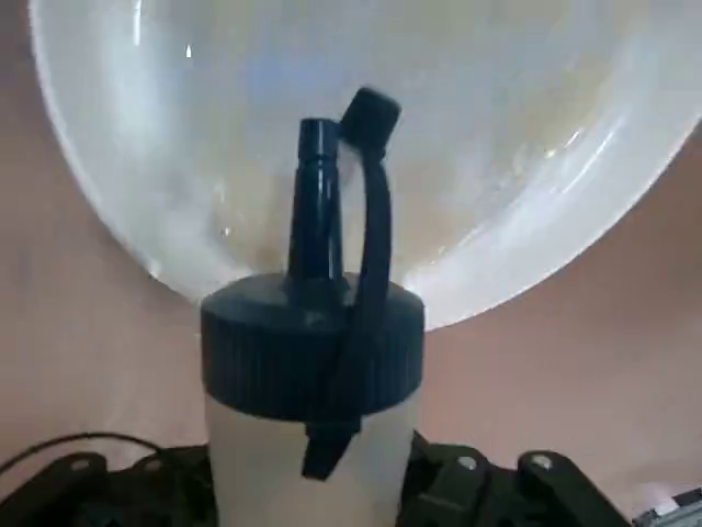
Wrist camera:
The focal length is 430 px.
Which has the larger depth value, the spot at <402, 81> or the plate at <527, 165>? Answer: the plate at <527, 165>
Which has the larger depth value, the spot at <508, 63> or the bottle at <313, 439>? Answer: the spot at <508, 63>
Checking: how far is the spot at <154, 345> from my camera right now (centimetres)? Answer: 18.9 cm
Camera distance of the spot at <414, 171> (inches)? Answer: 5.9 in
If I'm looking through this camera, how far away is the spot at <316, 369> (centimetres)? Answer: 7.9 cm
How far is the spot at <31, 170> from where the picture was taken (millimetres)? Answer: 125 mm
